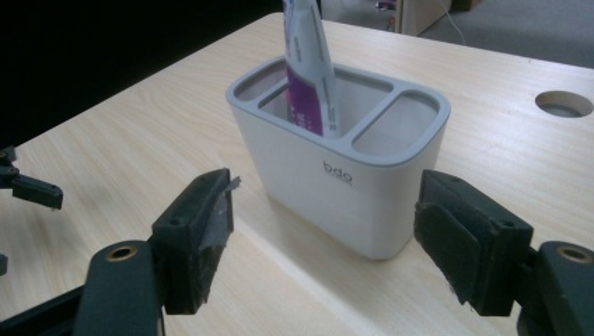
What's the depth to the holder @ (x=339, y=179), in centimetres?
18.6
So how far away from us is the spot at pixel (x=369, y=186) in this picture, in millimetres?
171
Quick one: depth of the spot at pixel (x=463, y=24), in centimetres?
179.7
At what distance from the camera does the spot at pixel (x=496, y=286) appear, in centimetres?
6.8
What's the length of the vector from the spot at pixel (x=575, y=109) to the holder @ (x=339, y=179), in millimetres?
329
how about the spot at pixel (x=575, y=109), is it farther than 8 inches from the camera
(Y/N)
Y
